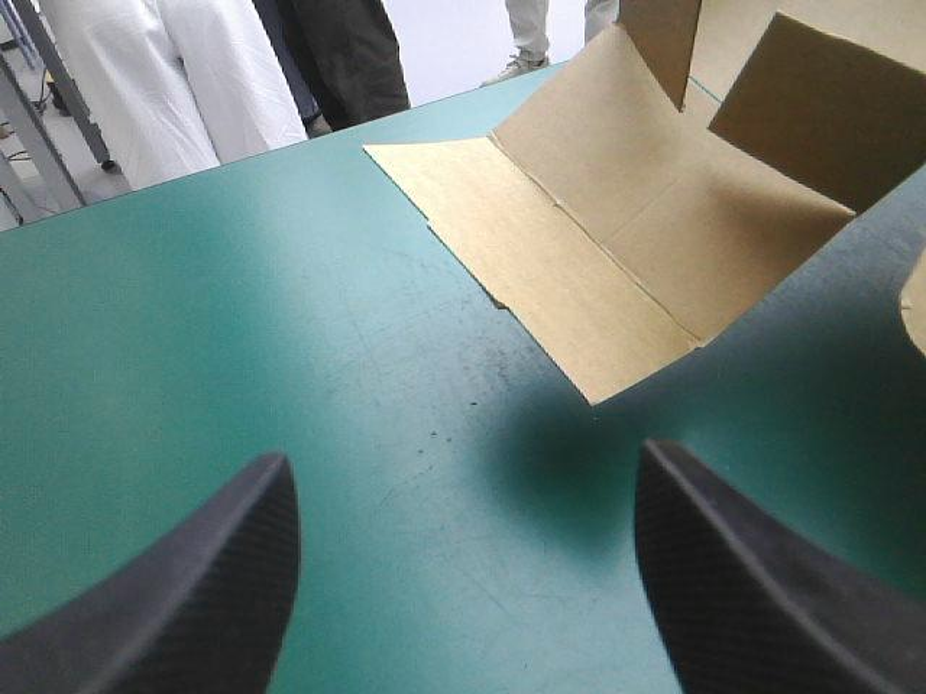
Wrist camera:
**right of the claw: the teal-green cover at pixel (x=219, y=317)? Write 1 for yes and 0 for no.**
0

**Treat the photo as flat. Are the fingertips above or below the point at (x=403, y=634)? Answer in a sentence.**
In the photo, the fingertips are above the point at (x=403, y=634).

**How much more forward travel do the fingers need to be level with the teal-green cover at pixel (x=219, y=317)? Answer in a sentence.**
Moving straight along its axis, the tool tip reaches the level of the teal-green cover at pixel (x=219, y=317) after 38.0 cm.

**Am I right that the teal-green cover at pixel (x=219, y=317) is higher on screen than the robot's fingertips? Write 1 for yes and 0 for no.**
1.

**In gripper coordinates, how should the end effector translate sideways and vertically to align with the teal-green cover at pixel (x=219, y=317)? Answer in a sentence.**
In the tool frame, pointing the fingers straight at the teal-green cover at pixel (x=219, y=317) calls for a shift of 16.9 cm to the left and 11.4 cm down.

